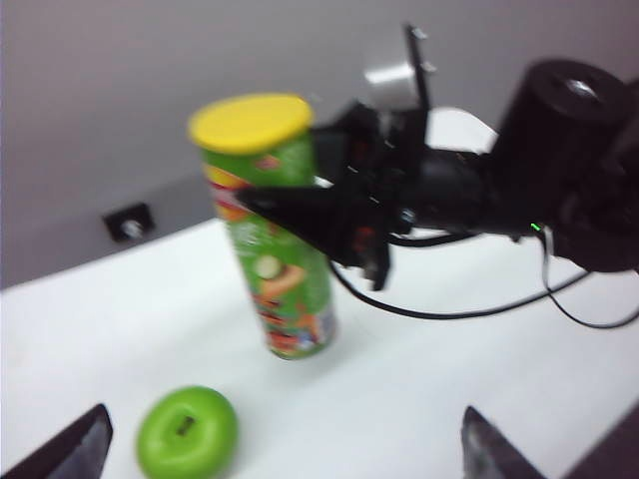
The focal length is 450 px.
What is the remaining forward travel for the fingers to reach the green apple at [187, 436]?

167 mm.

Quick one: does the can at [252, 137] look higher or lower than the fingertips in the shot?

Higher.

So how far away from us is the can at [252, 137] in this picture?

254 mm.

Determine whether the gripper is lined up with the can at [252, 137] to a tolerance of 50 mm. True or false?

True.

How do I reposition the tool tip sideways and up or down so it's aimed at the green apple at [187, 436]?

100 mm left, 221 mm down.

